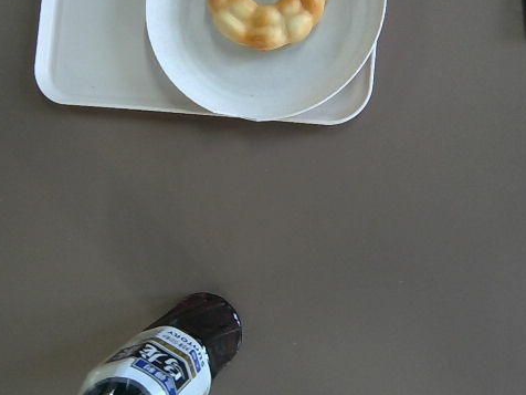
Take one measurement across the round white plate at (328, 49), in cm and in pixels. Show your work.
Real span ≈ 20.0 cm
Opposite edges: (146, 1), (386, 1)
Span in pixels = 386 − 146 = 240 px
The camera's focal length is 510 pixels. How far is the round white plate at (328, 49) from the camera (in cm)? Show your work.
Distance from the camera = focal length × real span ÷ span in pixels = 510 × 20.0 ÷ 240 = 42.5 cm
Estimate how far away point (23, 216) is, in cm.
48.6
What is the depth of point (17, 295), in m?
0.482
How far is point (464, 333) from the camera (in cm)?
40.0
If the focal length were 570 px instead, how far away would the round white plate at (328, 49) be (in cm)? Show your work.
Distance from the camera = focal length × real span ÷ span in pixels = 570 × 20.0 ÷ 240 = 47.5 cm
